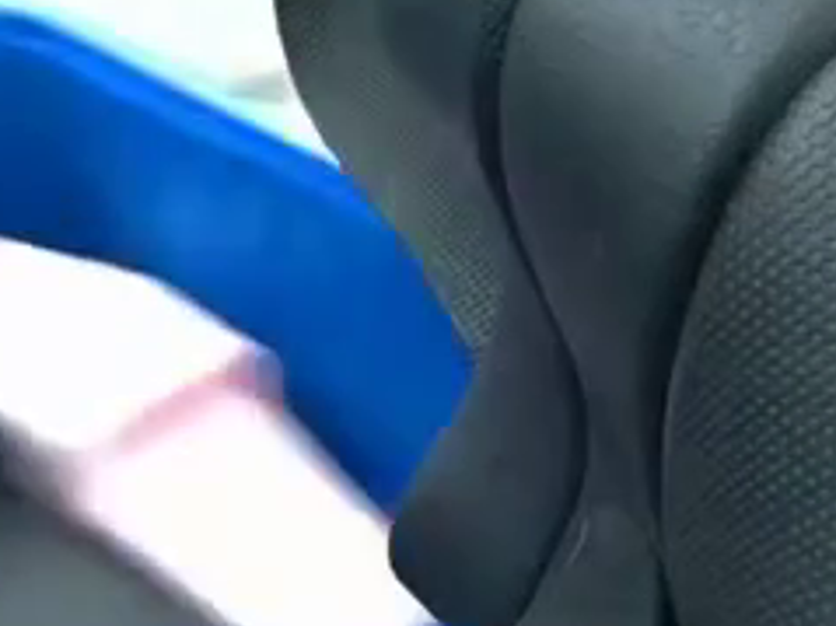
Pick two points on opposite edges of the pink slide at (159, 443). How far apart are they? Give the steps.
True span ≈ 10.2 cm
Endpoints: (80, 519), (257, 350)
Span in the image = √((257 − 80)² + (519 − 350)²) = 245 px
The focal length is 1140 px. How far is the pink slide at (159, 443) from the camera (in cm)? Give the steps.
Depth = focal length × true span ÷ span in the image = 1140 × 10.2 ÷ 245 = 47.5 cm
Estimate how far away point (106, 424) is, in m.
0.475
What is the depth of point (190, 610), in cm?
46.8
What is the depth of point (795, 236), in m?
0.078
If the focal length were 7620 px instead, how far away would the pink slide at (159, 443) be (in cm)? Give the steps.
Depth = focal length × true span ÷ span in the image = 7620 × 10.2 ÷ 245 = 317.2 cm
